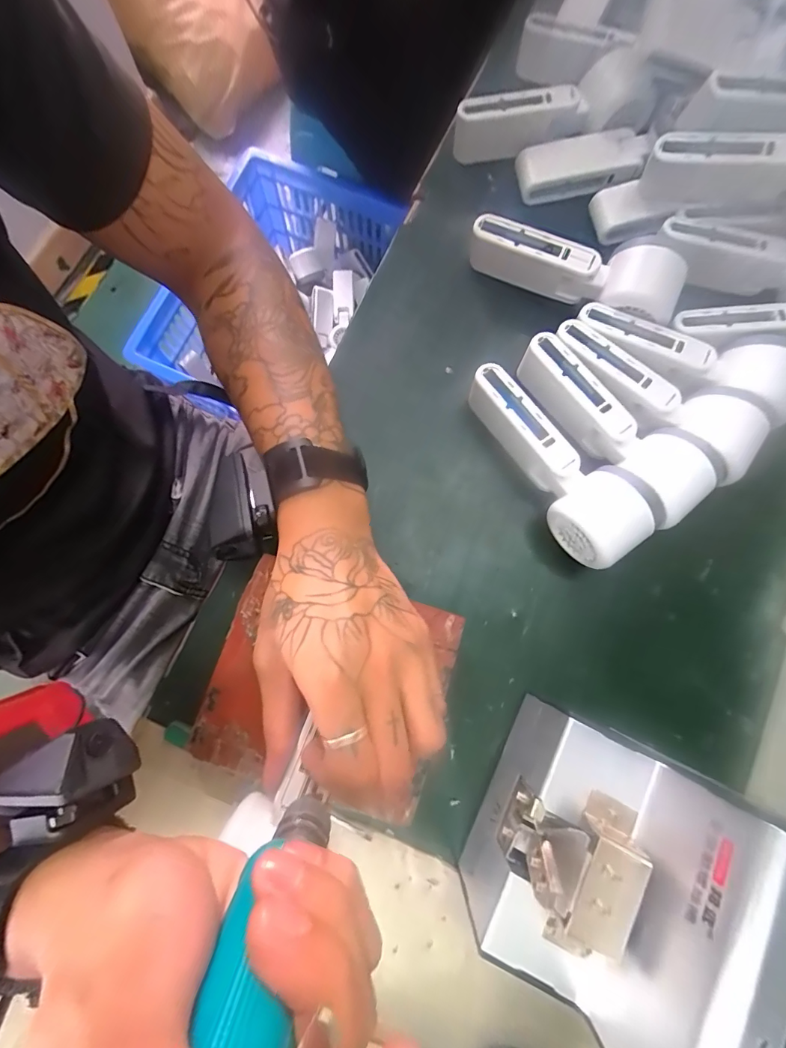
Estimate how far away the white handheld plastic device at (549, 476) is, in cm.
31.4
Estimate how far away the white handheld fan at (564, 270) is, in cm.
34.0
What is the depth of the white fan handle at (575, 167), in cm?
37.0
